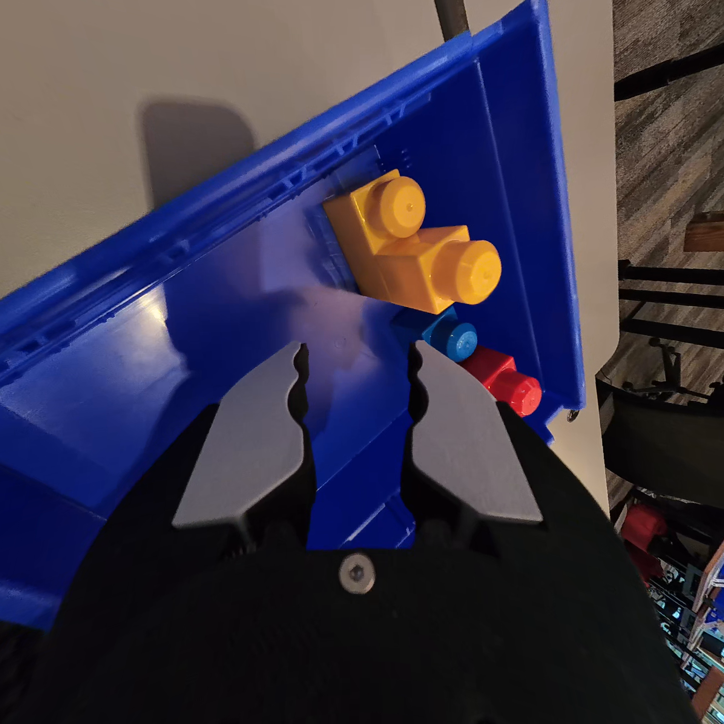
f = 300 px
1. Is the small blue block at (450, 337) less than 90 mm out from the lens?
no
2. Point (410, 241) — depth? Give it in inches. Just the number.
6.2
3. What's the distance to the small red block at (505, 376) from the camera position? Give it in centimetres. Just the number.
18.8
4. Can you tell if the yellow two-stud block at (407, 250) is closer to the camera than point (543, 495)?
no
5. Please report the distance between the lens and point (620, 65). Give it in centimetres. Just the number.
127.3
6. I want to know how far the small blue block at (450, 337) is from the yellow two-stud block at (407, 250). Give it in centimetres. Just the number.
6.7
